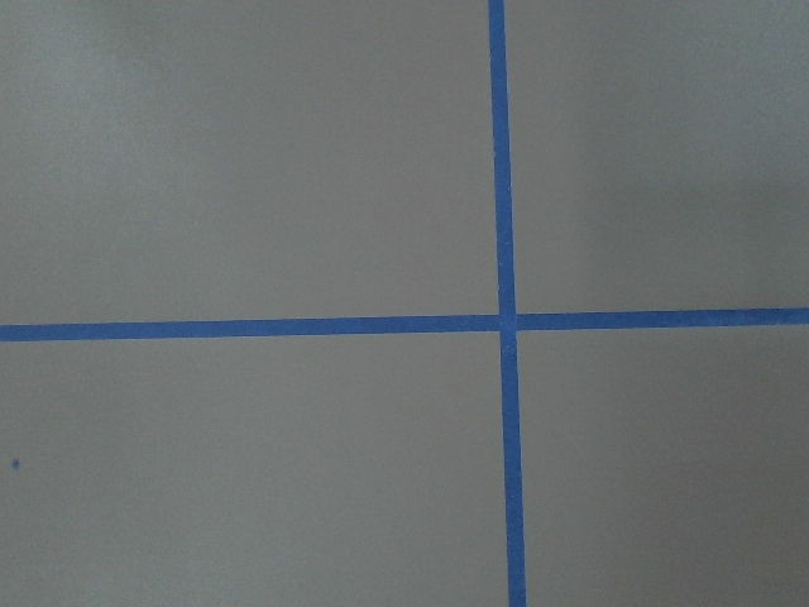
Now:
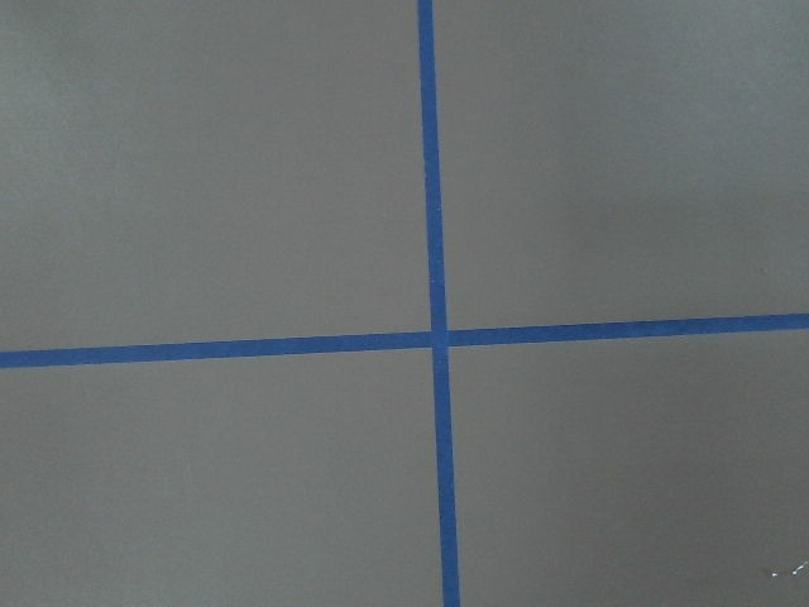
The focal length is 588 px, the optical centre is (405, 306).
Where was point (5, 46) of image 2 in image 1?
[76, 21]
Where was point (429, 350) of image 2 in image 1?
[497, 334]
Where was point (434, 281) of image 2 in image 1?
[503, 263]
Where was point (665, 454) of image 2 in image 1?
[740, 446]
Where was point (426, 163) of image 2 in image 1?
[497, 142]
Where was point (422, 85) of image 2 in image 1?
[494, 62]
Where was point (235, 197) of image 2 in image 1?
[303, 175]
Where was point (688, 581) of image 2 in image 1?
[762, 577]
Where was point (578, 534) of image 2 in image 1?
[648, 525]
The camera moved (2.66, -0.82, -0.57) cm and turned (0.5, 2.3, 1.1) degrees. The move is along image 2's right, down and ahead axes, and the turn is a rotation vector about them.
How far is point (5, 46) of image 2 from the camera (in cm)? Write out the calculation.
Same point in image 1: (76, 21)
Lens distortion: small
With the camera's turn undone = (76, 21) rotated by (-0.5, -2.3, -1.1) degrees = (40, 27)
Shift in x = 40 - 5 = 35 px
Pixels from centre = 40 - 405 = -365 px
Depth = (focal length * move right - pixels from centre * move ahead) / shift = (588 * 2.66 - (-365) * (-0.57)) / 35 = (1564.08 - 208.05) / 35 = 1356.03 / 35 = 38.7 cm
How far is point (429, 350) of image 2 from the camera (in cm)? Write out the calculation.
Same point in image 1: (497, 334)
Lens distortion: small
With the camera's turn undone = (497, 334) rotated by (-0.5, -2.3, -1.1) degrees = (474, 337)
Shift in x = 474 - 429 = 45 px
Pixels from centre = 474 - 405 = 69 px
Depth = (focal length * move right - pixels from centre * move ahead) / shift = (588 * 2.66 - 69 * (-0.57)) / 45 = (1564.08 - (-39.33)) / 45 = 1603.41 / 45 = 35.6 cm
